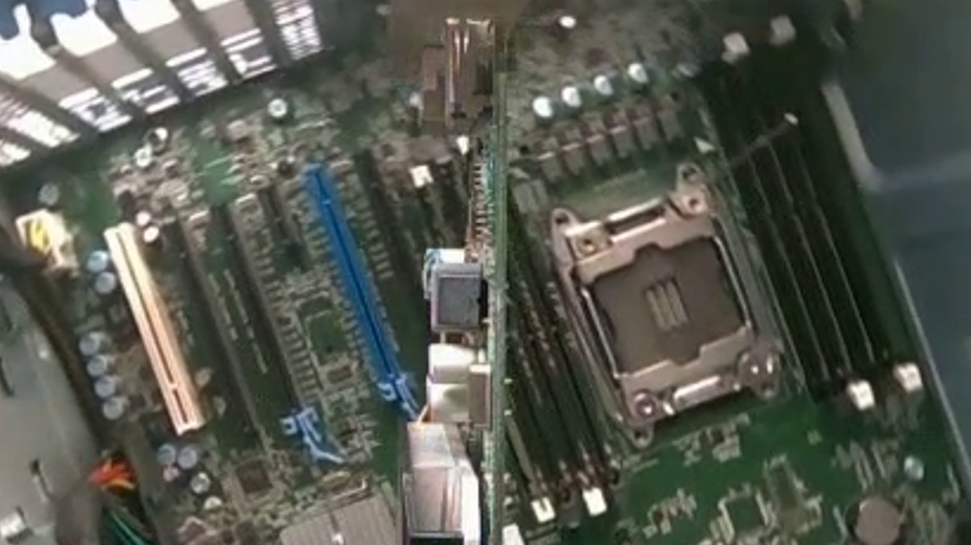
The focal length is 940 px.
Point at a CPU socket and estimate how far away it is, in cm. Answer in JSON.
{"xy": [671, 340], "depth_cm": 37.9}
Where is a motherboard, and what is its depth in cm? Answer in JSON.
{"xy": [732, 470], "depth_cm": 38.2}
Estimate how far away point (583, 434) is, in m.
0.379
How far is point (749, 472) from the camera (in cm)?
38.2
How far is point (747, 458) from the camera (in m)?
0.382
